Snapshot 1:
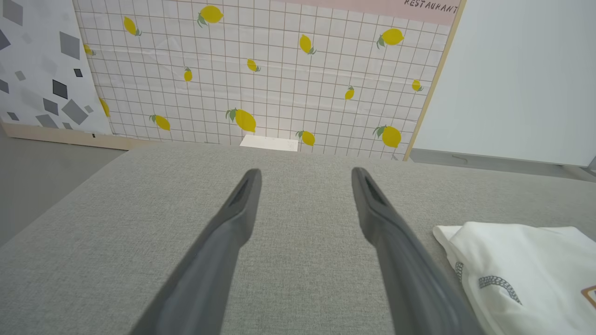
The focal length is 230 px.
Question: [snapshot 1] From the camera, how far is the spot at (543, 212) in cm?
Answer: 32.0cm

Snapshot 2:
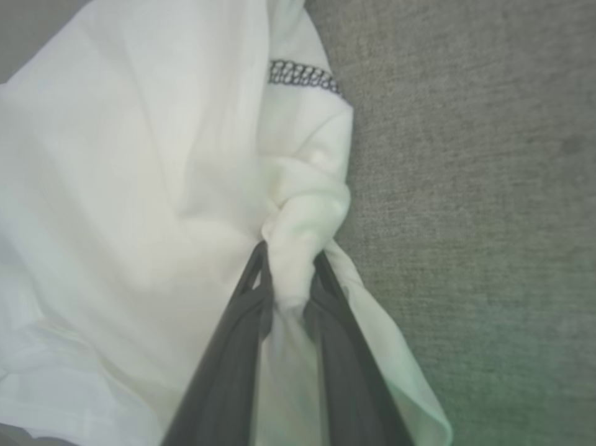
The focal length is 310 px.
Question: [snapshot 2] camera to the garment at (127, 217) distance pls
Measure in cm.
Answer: 13.6cm

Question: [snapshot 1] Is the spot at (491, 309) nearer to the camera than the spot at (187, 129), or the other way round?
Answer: the spot at (491, 309)

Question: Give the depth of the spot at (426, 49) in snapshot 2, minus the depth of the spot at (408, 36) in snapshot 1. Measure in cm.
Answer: -65.8cm

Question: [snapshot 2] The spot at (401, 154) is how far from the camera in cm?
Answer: 9.2cm

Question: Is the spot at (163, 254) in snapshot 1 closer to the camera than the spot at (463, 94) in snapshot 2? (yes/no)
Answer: no

